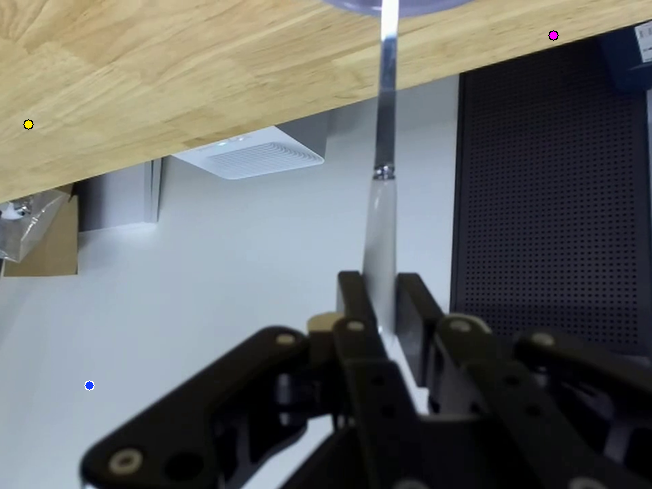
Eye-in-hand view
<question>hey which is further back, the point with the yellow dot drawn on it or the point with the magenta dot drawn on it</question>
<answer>The point with the yellow dot drawn on it</answer>
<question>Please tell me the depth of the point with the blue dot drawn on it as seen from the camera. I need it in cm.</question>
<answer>166.4 cm</answer>
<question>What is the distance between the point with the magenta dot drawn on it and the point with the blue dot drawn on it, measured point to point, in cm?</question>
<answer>173.6 cm</answer>
